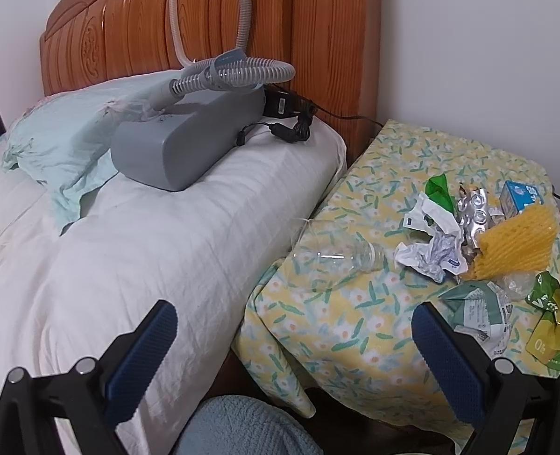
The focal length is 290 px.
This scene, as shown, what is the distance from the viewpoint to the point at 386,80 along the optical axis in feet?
1.796

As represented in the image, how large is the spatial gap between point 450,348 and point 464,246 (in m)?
0.240

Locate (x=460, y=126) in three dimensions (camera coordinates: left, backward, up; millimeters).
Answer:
(-398, -519, 226)

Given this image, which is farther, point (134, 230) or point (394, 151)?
point (394, 151)

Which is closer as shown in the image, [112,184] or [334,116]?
[112,184]

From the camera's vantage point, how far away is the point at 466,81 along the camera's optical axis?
1.473 feet

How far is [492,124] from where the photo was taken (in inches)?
18.49

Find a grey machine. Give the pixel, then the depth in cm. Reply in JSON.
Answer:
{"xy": [187, 139], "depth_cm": 33.7}

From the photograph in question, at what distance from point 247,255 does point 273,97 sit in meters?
0.320

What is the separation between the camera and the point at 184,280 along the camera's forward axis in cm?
26.9

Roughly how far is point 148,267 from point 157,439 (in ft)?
0.572

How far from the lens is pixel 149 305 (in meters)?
0.245

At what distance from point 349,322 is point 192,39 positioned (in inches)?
24.01

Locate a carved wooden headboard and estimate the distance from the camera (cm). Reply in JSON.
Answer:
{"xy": [205, 3], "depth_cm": 44.5}

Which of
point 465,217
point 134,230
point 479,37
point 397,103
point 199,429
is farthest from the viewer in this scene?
point 397,103

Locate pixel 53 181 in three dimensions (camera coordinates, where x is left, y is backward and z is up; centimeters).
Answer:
(39.6, -38.1, 8.0)

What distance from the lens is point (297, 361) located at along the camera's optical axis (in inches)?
13.42

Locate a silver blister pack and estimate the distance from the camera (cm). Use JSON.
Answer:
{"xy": [474, 216], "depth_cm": 26.2}

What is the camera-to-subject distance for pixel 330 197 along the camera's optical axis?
16.44 inches

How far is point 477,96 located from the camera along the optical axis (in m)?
0.456

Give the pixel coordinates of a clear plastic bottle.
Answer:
(336, 251)

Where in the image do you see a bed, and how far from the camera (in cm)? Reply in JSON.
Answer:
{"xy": [65, 251], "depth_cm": 30.1}
